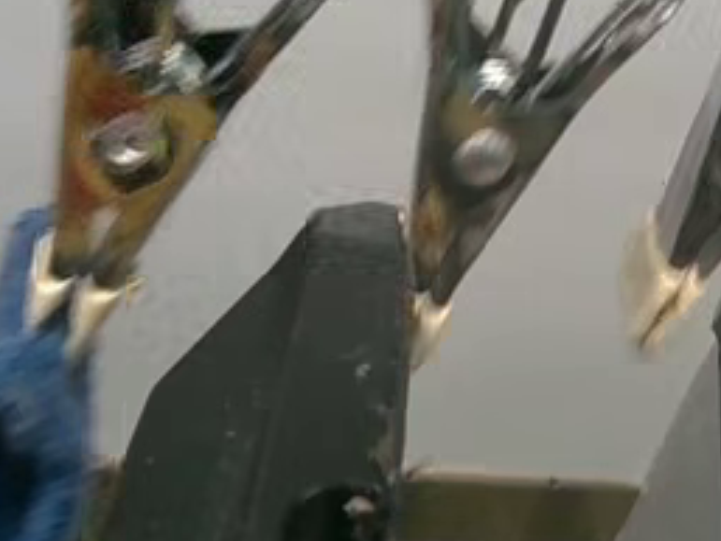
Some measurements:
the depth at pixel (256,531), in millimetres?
63

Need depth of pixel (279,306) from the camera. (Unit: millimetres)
83

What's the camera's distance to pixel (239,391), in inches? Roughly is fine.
3

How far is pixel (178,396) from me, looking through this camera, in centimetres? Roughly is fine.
8

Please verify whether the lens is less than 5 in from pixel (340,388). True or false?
true

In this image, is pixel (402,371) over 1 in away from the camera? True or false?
true

